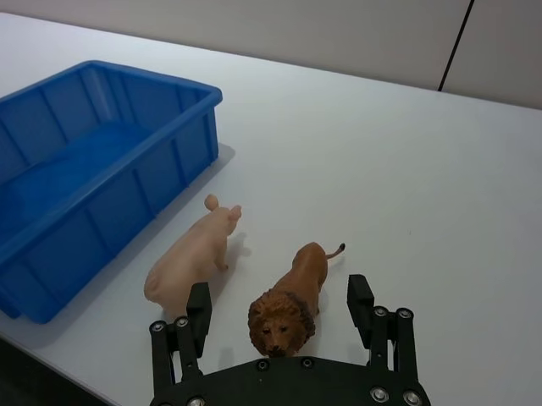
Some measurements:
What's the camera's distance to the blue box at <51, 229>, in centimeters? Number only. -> 19.4
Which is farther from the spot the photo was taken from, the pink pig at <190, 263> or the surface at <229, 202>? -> surface at <229, 202>
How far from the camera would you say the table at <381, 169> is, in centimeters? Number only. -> 34.3
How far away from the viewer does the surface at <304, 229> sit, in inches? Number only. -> 11.3
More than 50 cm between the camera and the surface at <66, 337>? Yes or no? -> no
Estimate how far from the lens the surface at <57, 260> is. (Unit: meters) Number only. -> 0.211
